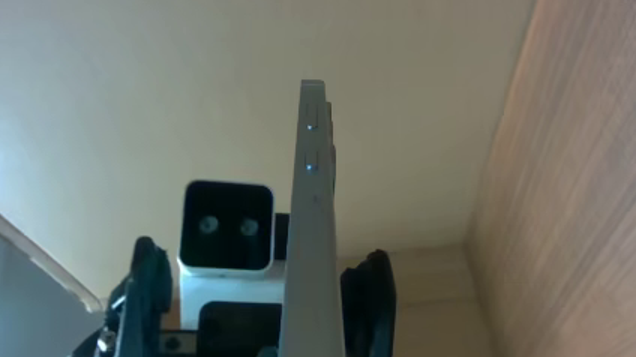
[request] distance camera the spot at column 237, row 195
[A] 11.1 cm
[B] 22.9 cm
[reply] [B] 22.9 cm
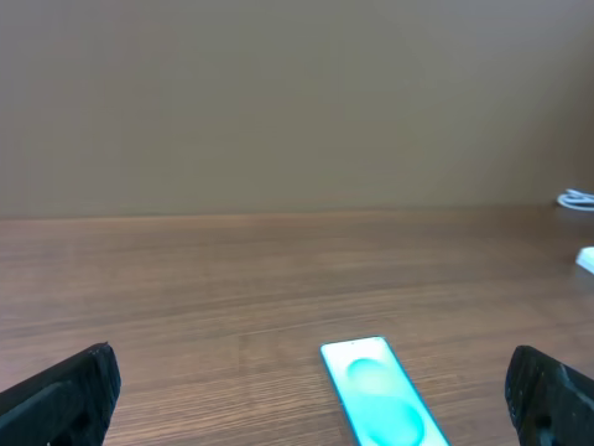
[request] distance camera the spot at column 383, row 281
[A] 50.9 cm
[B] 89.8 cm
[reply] [A] 50.9 cm
